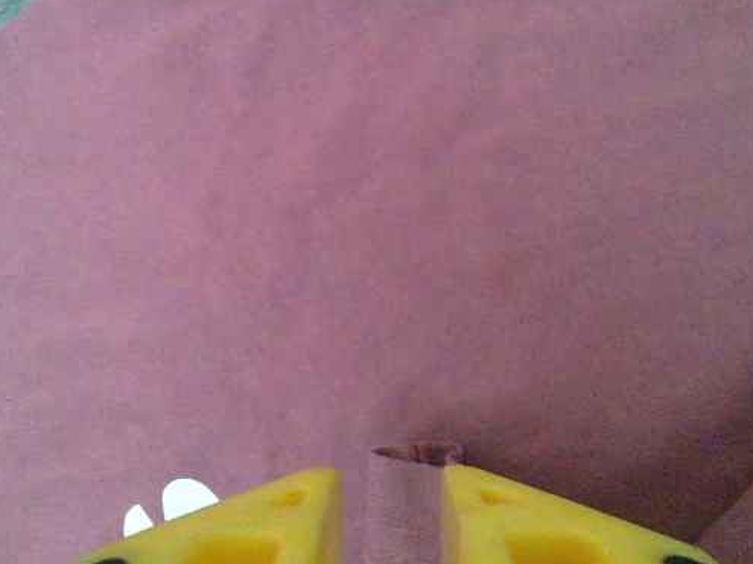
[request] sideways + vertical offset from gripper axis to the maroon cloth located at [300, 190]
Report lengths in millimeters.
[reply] Left 21 mm and up 29 mm.
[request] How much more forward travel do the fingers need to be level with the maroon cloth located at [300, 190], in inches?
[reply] About 2.4 in.
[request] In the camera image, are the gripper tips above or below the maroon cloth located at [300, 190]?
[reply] Below.
